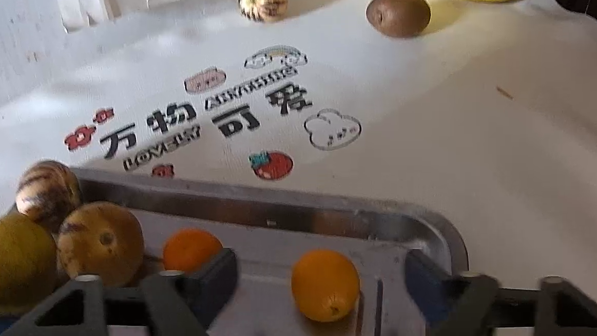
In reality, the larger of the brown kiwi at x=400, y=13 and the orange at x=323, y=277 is the brown kiwi.
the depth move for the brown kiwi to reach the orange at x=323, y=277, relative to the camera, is closer
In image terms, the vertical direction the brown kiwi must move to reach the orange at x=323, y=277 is down.
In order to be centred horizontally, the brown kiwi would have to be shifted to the left.
